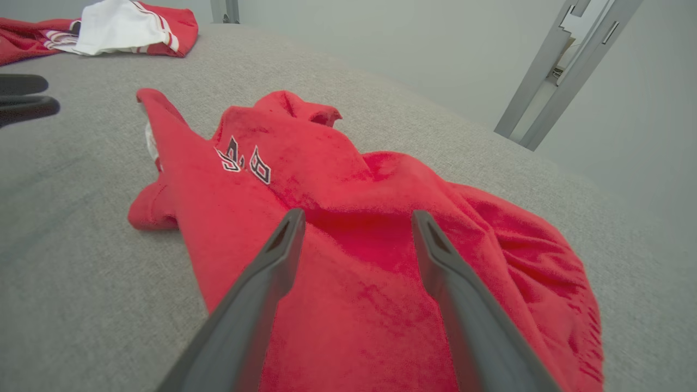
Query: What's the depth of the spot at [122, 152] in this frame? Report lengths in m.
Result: roughly 0.209m
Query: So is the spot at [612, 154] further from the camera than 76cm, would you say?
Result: no
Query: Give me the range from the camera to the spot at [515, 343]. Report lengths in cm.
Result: roughly 5.8cm
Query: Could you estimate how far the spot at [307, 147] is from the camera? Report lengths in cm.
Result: roughly 14.9cm
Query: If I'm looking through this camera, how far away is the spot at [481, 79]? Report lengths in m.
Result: roughly 0.578m
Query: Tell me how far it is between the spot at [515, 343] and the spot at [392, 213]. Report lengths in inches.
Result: roughly 2.7in
